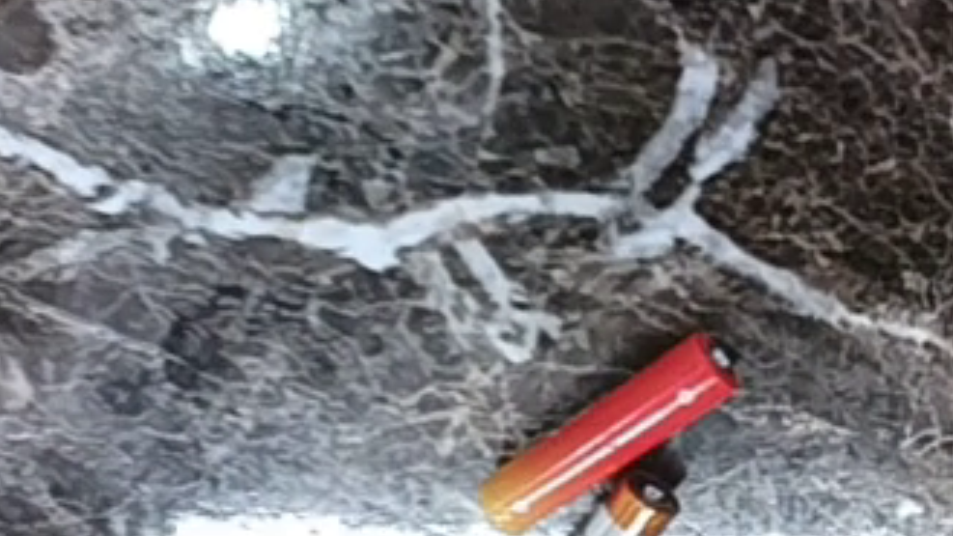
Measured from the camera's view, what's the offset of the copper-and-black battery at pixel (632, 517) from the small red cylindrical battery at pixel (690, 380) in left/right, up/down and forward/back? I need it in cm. left: 0.7 cm, down: 2.1 cm, forward: 0.7 cm
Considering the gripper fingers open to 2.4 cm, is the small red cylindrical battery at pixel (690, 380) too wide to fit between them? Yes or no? no
